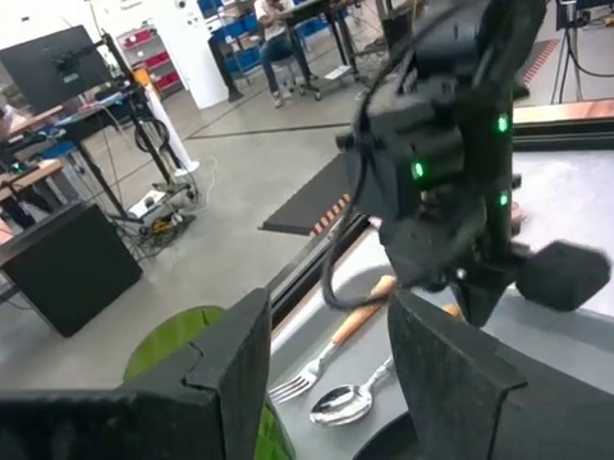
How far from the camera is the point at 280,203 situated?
2854 millimetres

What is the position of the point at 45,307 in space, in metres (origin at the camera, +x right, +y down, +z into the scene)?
(-1.445, 0.427, 2.221)

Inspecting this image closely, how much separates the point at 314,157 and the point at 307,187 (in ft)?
1.66

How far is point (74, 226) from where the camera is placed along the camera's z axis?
7.587ft

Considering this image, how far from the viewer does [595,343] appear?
36.8 cm

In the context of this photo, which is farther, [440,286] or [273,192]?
[273,192]

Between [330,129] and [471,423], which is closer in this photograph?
[471,423]

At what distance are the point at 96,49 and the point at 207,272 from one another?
191.3cm

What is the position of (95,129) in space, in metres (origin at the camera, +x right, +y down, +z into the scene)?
(-1.548, -0.733, 2.969)

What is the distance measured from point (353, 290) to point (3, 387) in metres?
2.41

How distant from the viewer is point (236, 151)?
417.6 cm

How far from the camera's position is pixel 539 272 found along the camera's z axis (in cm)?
29.2

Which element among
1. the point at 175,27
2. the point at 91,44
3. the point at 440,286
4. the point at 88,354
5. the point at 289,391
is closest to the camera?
the point at 440,286

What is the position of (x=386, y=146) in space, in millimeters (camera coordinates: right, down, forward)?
(49, -52, 259)

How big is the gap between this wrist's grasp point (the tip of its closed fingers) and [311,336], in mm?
387

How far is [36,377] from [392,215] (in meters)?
2.45

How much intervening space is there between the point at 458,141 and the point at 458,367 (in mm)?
229

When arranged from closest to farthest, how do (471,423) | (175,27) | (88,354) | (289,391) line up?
(471,423), (289,391), (88,354), (175,27)

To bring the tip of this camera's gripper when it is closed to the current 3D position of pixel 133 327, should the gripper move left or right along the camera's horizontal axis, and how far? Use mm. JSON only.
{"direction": "left", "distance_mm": 937}

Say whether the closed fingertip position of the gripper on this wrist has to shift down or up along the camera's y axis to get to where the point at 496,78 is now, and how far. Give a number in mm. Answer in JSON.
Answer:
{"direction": "up", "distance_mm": 114}

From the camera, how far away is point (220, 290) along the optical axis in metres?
2.21

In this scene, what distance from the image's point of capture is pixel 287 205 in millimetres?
2775

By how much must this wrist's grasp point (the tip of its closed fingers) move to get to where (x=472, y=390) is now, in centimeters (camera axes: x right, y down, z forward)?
(2.0, 0.5, -4.4)

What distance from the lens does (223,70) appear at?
18.106 ft

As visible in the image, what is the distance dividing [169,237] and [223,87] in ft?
11.12

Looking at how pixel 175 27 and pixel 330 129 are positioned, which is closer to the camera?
pixel 330 129

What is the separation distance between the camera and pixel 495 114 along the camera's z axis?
28.2cm
